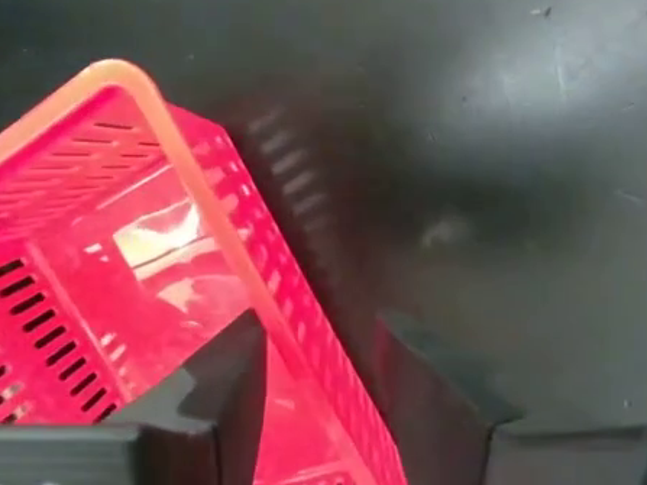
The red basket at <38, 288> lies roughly 10.4 cm from the fingertips.
